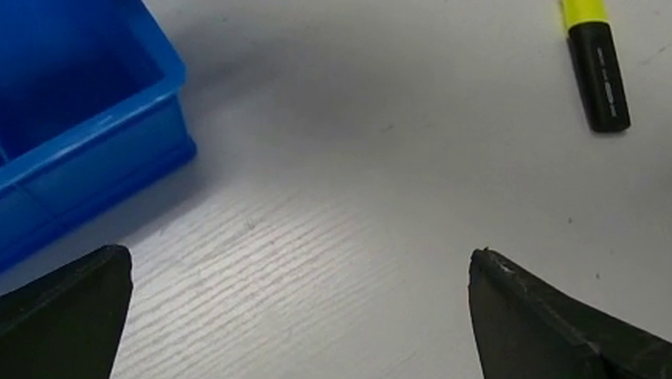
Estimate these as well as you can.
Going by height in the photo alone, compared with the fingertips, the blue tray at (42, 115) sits higher.
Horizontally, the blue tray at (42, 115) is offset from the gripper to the left.
